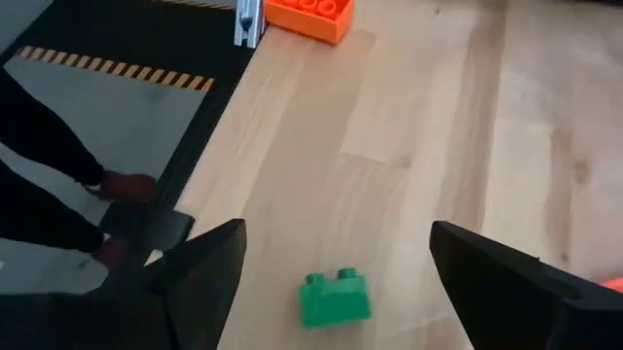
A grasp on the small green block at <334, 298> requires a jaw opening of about 0.020 m.
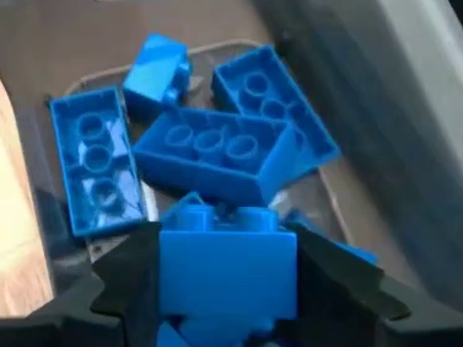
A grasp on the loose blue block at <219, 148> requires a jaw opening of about 0.038 m.
